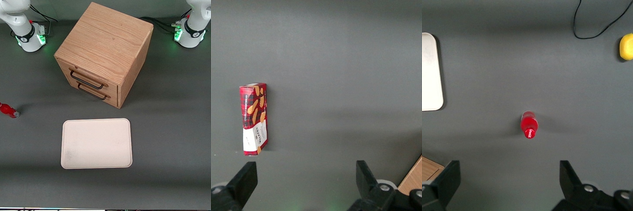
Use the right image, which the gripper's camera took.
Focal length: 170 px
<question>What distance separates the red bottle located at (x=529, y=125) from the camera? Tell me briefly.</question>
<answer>Around 18.2 inches.</answer>
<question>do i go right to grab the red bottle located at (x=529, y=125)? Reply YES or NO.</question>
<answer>YES</answer>
